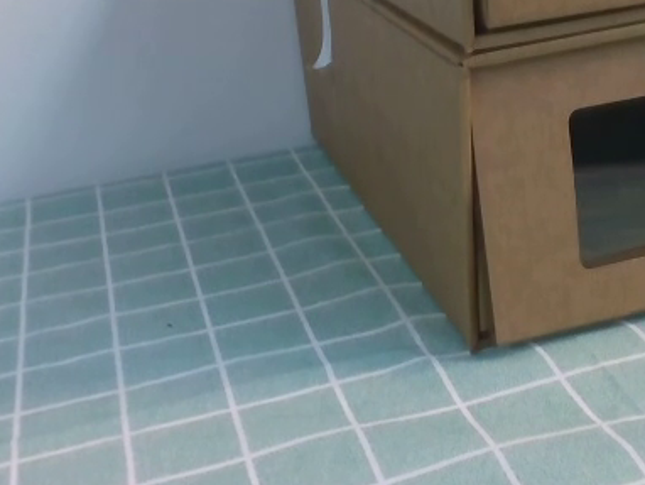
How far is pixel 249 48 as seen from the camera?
26.83 inches

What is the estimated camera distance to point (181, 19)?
0.66 meters

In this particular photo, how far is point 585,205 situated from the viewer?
42.8 cm

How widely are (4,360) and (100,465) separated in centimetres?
10.8

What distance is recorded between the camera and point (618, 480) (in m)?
0.36

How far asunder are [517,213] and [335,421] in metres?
0.11

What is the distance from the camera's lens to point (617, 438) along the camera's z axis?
38.3 centimetres

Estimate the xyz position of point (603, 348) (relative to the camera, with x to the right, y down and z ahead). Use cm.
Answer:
(12.2, 4.6, 43.7)

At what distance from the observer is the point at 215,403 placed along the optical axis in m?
0.44

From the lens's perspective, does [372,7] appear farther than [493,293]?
Yes

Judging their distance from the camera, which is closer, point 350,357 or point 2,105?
point 350,357

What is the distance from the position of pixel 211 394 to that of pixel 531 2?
21.0 cm

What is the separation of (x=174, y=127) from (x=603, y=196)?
1.126 ft

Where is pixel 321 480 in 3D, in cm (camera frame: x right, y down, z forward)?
(0.0, 9.0, 38.3)

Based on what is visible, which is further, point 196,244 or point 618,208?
point 196,244

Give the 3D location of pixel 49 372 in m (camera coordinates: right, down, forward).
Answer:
(-0.125, 0.060, 0.477)

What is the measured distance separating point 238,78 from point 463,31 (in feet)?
1.04

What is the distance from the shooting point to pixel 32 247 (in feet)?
1.99

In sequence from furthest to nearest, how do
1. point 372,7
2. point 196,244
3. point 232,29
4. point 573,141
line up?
point 232,29 > point 196,244 > point 372,7 > point 573,141

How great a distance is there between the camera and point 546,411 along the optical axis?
0.40 m

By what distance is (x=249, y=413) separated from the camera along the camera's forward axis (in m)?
0.43

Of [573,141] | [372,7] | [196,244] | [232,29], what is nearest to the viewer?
[573,141]

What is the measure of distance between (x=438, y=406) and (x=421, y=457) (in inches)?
1.29
